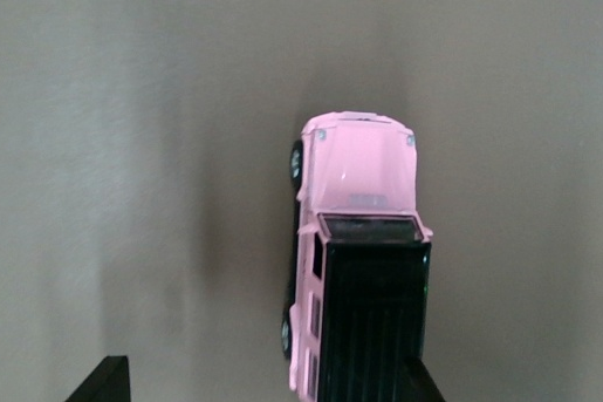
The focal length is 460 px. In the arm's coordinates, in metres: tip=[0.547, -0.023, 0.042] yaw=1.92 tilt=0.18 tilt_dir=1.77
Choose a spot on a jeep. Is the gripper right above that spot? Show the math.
Jeep: pixel (360, 259)
Going straight down, the gripper lands at: (252, 313)
Gap right in the picture ≈ 0.037 m
Gap up in the picture ≈ 0.035 m
Picture right, in the arm's axes = (cos(yaw), sin(yaw)) = (cos(1.92), sin(1.92)) = (-0.342, 0.940)
Picture up, in the arm's axes = (-sin(yaw), cos(yaw)) = (-0.940, -0.342)
Move = gap right × picture right + gap up × picture up = 0.037 × (-0.342, 0.940) + 0.035 × (-0.940, -0.342) = (-0.046, 0.023) m
New position = tip + move = (0.547, -0.023) + (-0.046, 0.023) = (0.501, 0.000) m
Length of the move = √((-0.046)² + 0.023²) = 0.051 m
Lined up (within 0.02 m)? 0.051 ≥ 0.02, so no
